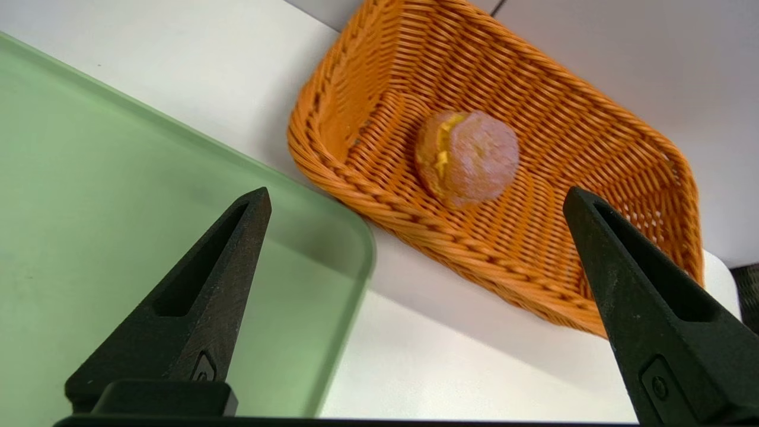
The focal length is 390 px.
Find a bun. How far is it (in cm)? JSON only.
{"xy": [468, 157], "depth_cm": 26.1}
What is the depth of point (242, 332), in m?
0.226
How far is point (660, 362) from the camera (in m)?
0.074
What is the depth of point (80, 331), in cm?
19.8
